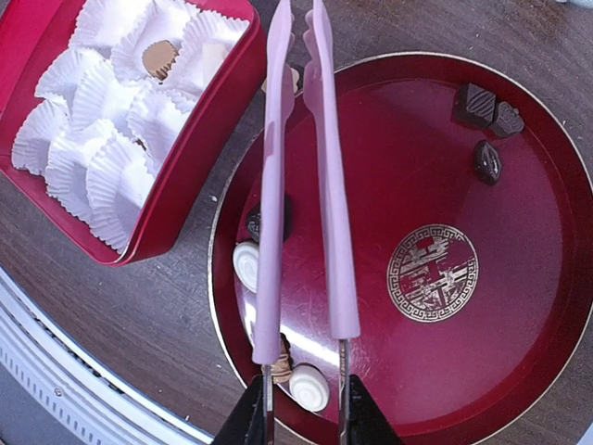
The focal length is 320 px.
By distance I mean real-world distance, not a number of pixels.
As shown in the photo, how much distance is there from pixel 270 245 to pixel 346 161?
0.452 ft

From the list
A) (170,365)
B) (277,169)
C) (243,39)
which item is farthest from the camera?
(170,365)

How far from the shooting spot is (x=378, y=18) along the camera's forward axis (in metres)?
0.204

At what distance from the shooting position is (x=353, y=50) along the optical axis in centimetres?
20.6

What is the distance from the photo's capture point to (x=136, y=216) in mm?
210

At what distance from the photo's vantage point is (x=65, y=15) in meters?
0.171

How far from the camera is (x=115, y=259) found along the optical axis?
0.181 m

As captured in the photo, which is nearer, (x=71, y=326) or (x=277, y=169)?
(x=277, y=169)

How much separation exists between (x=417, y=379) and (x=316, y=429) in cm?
8.5

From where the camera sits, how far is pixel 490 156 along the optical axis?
0.191 metres

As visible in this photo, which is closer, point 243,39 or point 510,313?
point 243,39

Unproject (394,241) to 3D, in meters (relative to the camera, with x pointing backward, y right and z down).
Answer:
(-0.206, 0.063, 0.014)

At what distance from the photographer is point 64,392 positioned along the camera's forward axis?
0.228 meters

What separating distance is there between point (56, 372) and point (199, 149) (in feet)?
0.920

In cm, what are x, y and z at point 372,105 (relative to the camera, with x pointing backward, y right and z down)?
(-20.3, 4.9, -7.9)

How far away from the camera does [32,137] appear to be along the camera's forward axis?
0.198 meters

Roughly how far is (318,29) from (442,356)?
225 mm
